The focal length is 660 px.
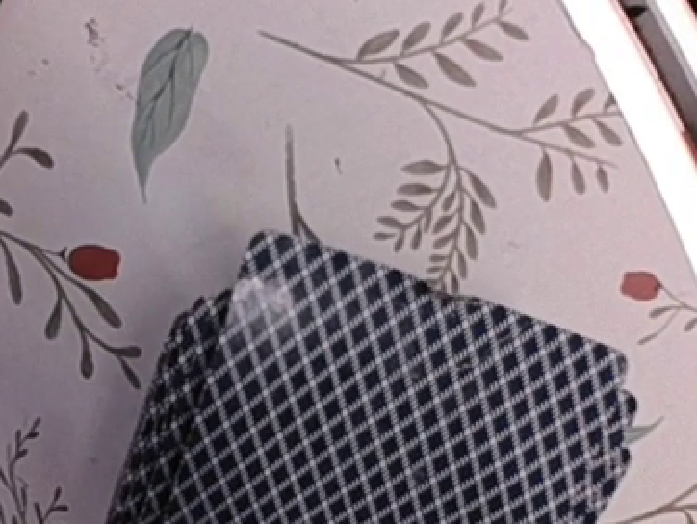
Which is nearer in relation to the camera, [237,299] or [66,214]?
[237,299]

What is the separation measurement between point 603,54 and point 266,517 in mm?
101

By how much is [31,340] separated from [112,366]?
18mm

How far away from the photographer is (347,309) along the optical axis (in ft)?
0.305

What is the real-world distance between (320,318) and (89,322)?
0.171ft

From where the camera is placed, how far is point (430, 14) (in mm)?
113

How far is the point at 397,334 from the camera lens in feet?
0.306

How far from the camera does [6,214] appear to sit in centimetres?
11.6

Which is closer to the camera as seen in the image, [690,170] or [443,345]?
[443,345]

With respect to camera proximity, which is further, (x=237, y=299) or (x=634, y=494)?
(x=634, y=494)

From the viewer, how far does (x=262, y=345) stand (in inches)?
3.64

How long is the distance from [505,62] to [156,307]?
78 millimetres

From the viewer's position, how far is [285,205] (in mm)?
116

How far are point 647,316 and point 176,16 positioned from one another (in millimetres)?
105

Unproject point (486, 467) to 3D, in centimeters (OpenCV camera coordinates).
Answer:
(2.1, 3.0, 9.4)

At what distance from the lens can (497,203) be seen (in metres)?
0.117

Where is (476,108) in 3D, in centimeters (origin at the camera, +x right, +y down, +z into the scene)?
(2.3, -2.8, 11.5)

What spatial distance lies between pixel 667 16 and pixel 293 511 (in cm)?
12.9

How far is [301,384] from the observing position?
0.093m

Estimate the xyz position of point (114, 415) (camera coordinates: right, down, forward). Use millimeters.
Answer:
(-46, 30, 120)

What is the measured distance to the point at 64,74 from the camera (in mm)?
114
